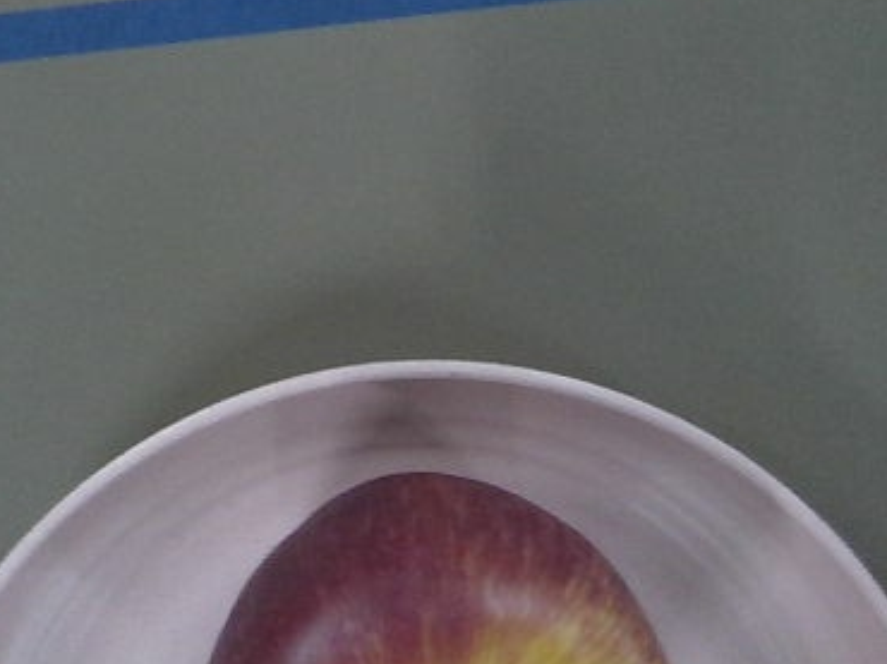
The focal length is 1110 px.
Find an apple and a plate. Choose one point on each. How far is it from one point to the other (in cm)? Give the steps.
Apple: at (430, 624), depth ≈ 14.0 cm
Plate: at (73, 660), depth ≈ 20.2 cm
Difference in the image plane ≈ 6.6 cm
Depth difference = 20.2 - 14.0 = 6.2 cm
Distance = √(difference in the image plane² + depth difference²) = √(6.6² + 6.2²) = 9.1 cm
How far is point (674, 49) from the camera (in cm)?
20.5
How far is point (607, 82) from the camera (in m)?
0.205
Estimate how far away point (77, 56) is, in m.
0.207
